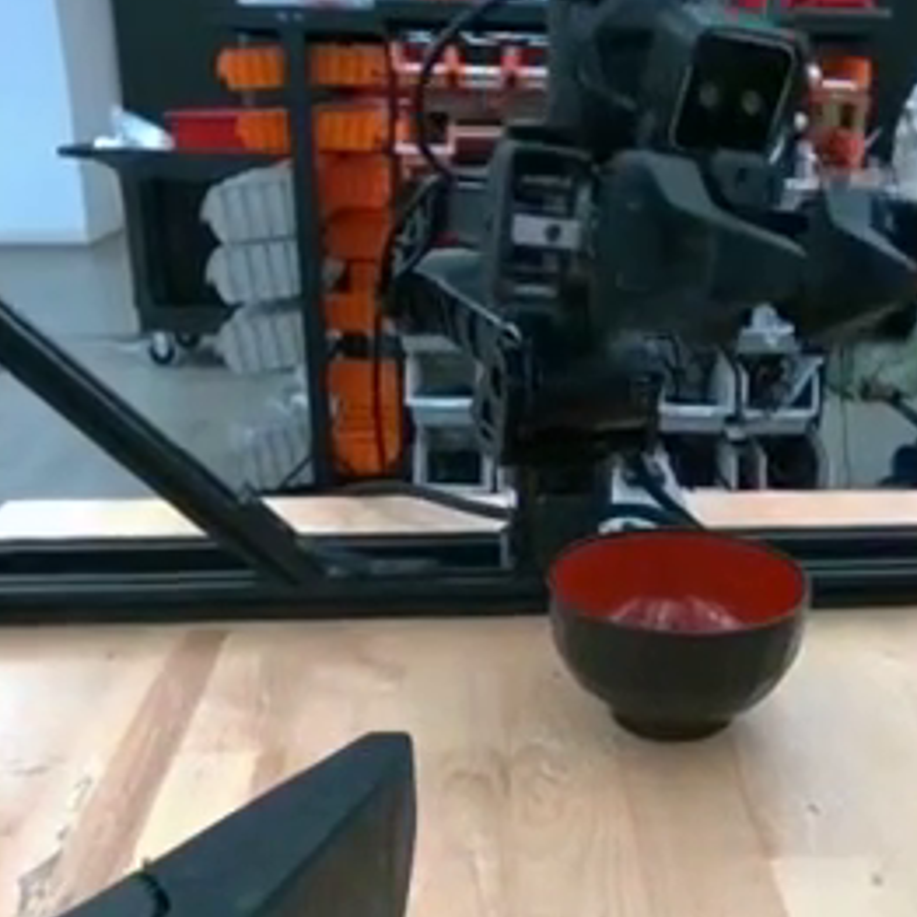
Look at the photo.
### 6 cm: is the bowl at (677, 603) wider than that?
yes

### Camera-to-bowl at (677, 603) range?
53.3 cm

